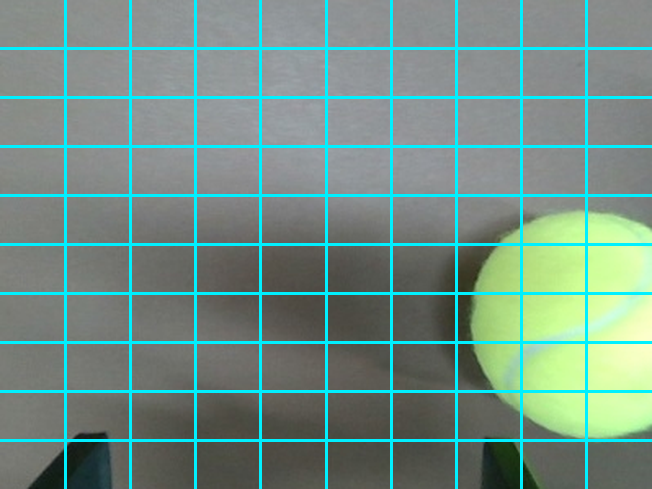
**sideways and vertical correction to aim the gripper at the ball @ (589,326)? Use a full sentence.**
To line the gripper up with the ball @ (589,326), it should move 2.9 inches to the right and 1.3 inches up.

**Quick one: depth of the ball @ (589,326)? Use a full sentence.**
The camera's distance to the ball @ (589,326) comes out to 6.4 inches.

